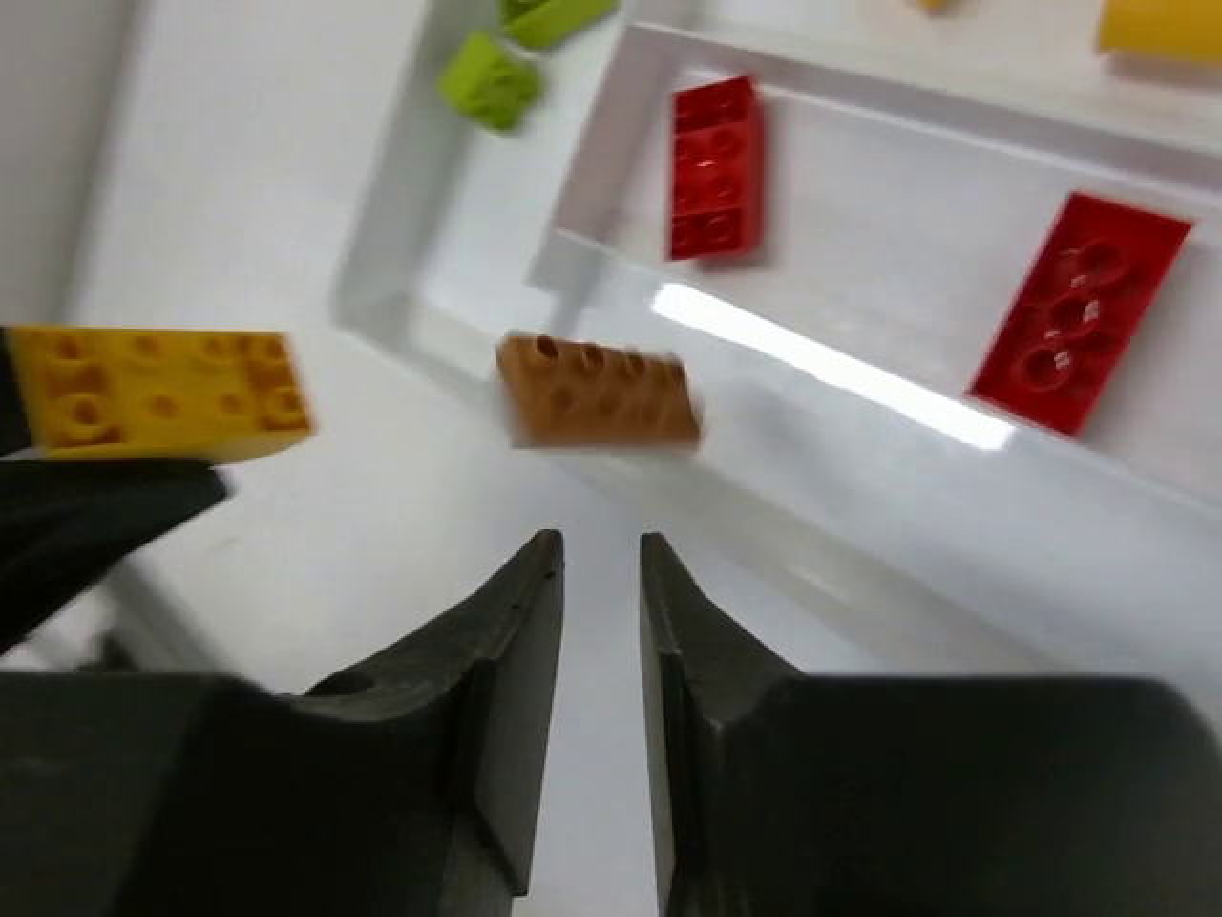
Input: Taking the pale green lego @ (485,85) as the starting point, is the orange-brown brick @ (575,392) up or down in the frame?
[A] down [B] up
Output: A
Input: i need to know: does the yellow brick @ (107,392) go farther from the camera or closer to the camera when it's moved to the pale green lego @ (485,85)?
[A] farther [B] closer
Output: A
Input: Which way across the photo must the orange-brown brick @ (575,392) be dragged so that it reaches the yellow brick @ (107,392)? Choose right or left.
[A] left [B] right
Output: A
Input: In the photo, is the pale green lego @ (485,85) right or left of the yellow brick @ (107,392)?
[A] left [B] right
Output: B
Input: is a 0.8 inches opening between the fingers wide enough for the pale green lego @ (485,85)?
[A] Yes [B] No
Output: B
Input: Is the orange-brown brick @ (575,392) less than 0.6 inches wide?
[A] No [B] Yes
Output: A
Input: In image coordinates, must the pale green lego @ (485,85) move up or down to reach the yellow brick @ (107,392)?
[A] up [B] down
Output: B
Input: In comparison to the pale green lego @ (485,85), how is the orange-brown brick @ (575,392) placed relative to the camera: farther or closer?
[A] farther [B] closer
Output: B
